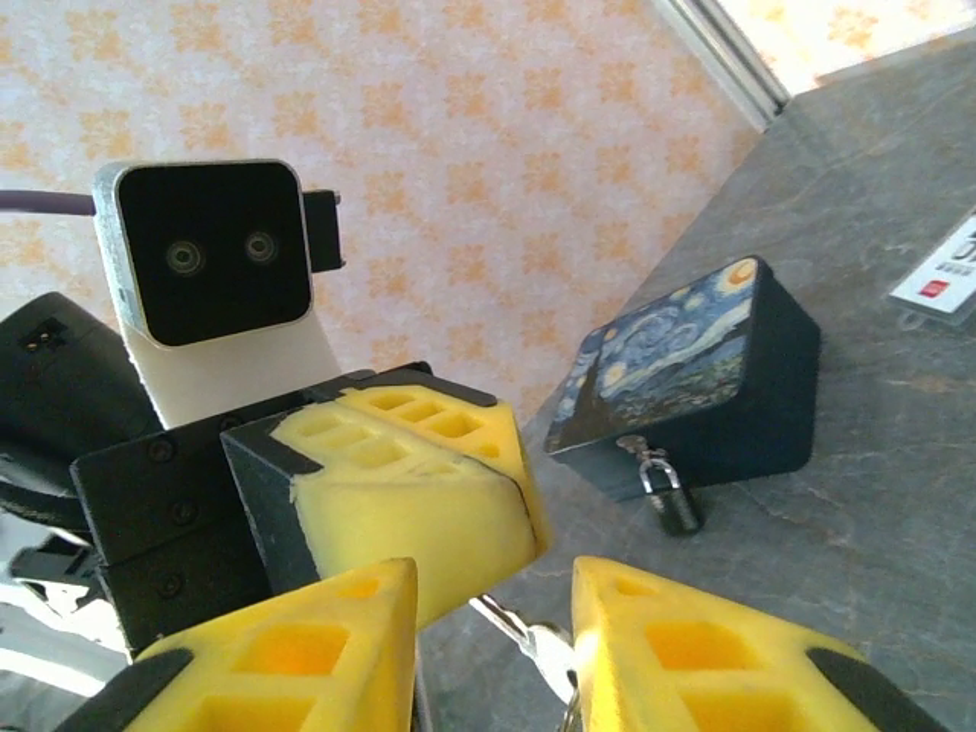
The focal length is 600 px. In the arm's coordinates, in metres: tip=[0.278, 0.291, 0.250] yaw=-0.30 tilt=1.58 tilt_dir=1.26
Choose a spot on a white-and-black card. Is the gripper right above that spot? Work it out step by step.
White-and-black card: at (946, 275)
Where the gripper would land: (496, 585)
Offset right in the picture ≈ 0.162 m
Offset up in the picture ≈ 0.265 m
Picture right, in the arm's axes = (cos(yaw), sin(yaw)) = (cos(-0.30), sin(-0.30)) = (0.955, -0.296)
Picture up, in the arm's axes = (-sin(yaw), cos(yaw)) = (0.296, 0.955)
Move = offset right × picture right + offset up × picture up = 0.162 × (0.955, -0.296) + 0.265 × (0.296, 0.955) = (0.233, 0.205) m
Goal = tip + move = (0.278, 0.291) + (0.233, 0.205) = (0.511, 0.496) m
Distance to move = √(0.233² + 0.205²) = 0.310 m
Lined up (within 0.02 m)? 0.310 ≥ 0.02, so no
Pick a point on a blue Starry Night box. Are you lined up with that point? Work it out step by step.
Blue Starry Night box: at (687, 374)
Where the gripper would land: (496, 585)
Offset right in the picture ≈ 0.015 m
Offset up in the picture ≈ 0.262 m
Picture right, in the arm's axes = (cos(yaw), sin(yaw)) = (cos(-0.30), sin(-0.30)) = (0.955, -0.296)
Picture up, in the arm's axes = (-sin(yaw), cos(yaw)) = (0.296, 0.955)
Move = offset right × picture right + offset up × picture up = 0.015 × (0.955, -0.296) + 0.262 × (0.296, 0.955) = (0.092, 0.246) m
Goal = tip + move = (0.278, 0.291) + (0.092, 0.246) = (0.370, 0.537) m
Distance to move = √(0.092² + 0.246²) = 0.263 m
Lined up (within 0.02 m)? 0.263 ≥ 0.02, so no
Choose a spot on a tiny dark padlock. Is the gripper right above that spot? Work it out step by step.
Tiny dark padlock: at (671, 497)
Where the gripper would land: (496, 585)
Offset right in the picture ≈ -0.046 m, ignoring height (the point only appears right of the landing spot because of the viewpoint)
Offset up in the picture ≈ 0.244 m
Picture right, in the arm's axes = (cos(yaw), sin(yaw)) = (cos(-0.30), sin(-0.30)) = (0.955, -0.296)
Picture up, in the arm's axes = (-sin(yaw), cos(yaw)) = (0.296, 0.955)
Move = offset right × picture right + offset up × picture up = -0.046 × (0.955, -0.296) + 0.244 × (0.296, 0.955) = (0.028, 0.247) m
Goal = tip + move = (0.278, 0.291) + (0.028, 0.247) = (0.306, 0.538) m
Distance to move = √(0.028² + 0.247²) = 0.249 m
Lined up (within 0.02 m)? 0.249 ≥ 0.02, so no
